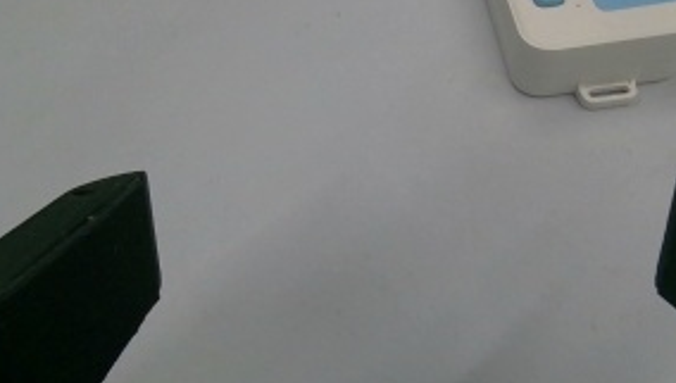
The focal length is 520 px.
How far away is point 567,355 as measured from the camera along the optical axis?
15.9 cm

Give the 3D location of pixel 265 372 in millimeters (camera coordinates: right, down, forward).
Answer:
(-24, 60, 174)

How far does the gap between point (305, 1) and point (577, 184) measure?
0.531ft

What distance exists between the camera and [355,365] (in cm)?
16.9

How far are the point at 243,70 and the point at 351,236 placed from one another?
0.104 meters

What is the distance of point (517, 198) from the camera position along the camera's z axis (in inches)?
7.43

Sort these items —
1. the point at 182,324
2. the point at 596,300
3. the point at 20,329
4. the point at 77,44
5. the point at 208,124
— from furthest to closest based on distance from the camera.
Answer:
the point at 77,44
the point at 208,124
the point at 182,324
the point at 596,300
the point at 20,329

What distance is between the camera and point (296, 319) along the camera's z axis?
0.181 m

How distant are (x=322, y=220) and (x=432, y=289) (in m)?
0.049

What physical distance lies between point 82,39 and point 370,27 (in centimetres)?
15.3

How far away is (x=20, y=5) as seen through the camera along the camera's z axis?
0.995 ft

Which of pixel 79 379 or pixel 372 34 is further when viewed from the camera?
pixel 372 34

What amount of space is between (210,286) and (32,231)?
12.4 centimetres

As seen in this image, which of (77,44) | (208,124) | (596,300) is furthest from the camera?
(77,44)

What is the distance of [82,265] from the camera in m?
0.073

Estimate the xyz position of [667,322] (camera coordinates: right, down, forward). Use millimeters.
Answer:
(105, 42, 158)

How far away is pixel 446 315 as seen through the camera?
0.565 ft

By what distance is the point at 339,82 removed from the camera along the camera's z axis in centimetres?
23.3

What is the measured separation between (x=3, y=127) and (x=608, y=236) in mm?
270

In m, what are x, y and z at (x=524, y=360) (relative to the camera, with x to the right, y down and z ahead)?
(0.059, 0.054, 0.161)

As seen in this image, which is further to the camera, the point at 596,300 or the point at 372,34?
the point at 372,34

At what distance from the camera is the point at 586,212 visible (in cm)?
18.1

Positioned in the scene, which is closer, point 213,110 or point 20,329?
point 20,329
